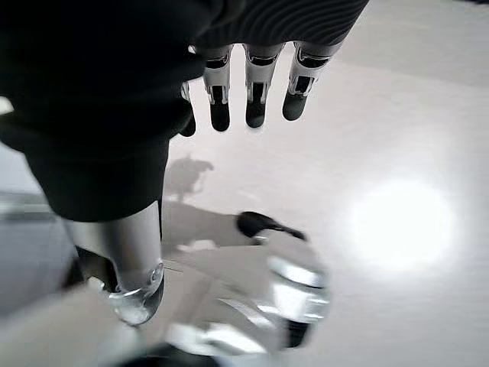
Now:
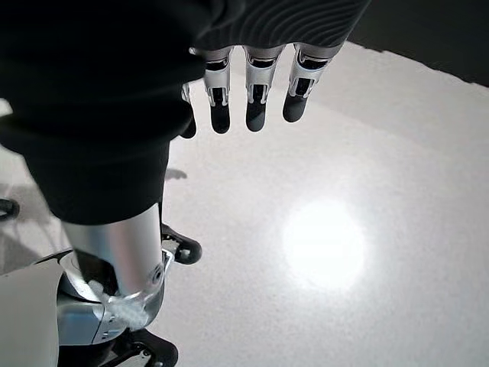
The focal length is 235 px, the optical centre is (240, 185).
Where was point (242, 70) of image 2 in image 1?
hidden
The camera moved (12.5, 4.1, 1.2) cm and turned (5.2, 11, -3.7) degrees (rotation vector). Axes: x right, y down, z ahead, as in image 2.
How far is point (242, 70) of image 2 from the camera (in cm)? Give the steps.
Match in image 1: hidden, so can't triangulate
Depth ≈ 71.7 cm
